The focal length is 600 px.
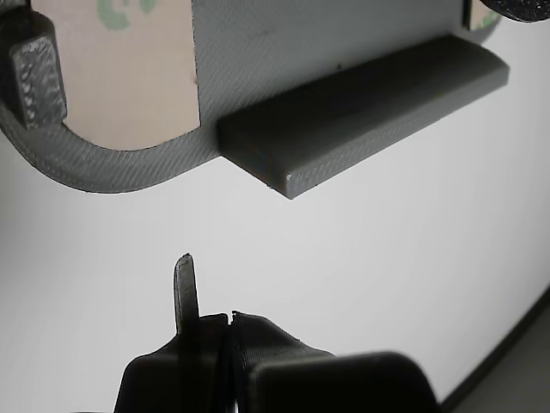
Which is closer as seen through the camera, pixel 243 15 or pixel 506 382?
pixel 243 15

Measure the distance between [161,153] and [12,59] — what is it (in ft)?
0.172

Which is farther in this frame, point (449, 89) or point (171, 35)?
point (449, 89)

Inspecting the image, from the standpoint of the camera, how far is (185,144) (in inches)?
4.58

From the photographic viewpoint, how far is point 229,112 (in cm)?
12.1

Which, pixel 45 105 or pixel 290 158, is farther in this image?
pixel 290 158

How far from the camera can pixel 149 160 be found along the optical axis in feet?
0.367

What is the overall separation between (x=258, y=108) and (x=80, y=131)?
0.135ft

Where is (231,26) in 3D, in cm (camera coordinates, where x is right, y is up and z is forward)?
(-1.0, 3.8, 11.0)

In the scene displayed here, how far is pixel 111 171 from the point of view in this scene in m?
0.106

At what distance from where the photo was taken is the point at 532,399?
667 mm

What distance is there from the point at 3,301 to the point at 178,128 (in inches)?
2.45

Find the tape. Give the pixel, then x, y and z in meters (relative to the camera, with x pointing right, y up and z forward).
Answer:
(121,77), at (-0.028, 0.025, 0.097)

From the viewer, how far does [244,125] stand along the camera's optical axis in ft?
0.388

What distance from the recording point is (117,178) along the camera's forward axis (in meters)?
0.108

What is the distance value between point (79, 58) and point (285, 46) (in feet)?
0.161

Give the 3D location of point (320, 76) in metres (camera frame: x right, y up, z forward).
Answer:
(0.008, 0.034, 0.135)

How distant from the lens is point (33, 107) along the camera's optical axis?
0.221 feet

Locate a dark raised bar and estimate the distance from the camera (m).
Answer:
(361, 107), 0.127 m
